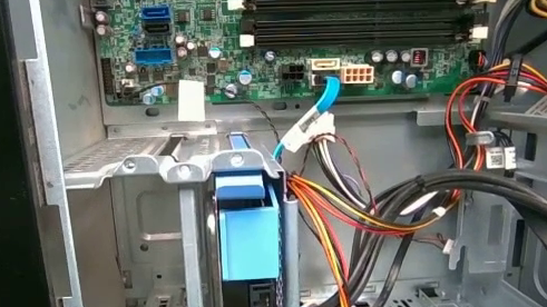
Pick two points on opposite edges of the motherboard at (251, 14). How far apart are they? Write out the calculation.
True span ≈ 24.2 cm
Opposite edges: (91, 14), (485, 14)
Span in pixels = 485 − 91 = 394 px
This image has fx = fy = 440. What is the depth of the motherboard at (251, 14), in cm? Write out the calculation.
Depth = focal length × true span ÷ span in pixels = 440 × 24.2 ÷ 394 = 27.0 cm
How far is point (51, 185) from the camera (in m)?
0.141
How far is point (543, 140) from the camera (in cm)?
24.4
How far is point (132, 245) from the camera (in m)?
0.324
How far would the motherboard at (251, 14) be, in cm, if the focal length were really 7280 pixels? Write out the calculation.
Depth = focal length × true span ÷ span in pixels = 7280 × 24.2 ÷ 394 = 447.1 cm
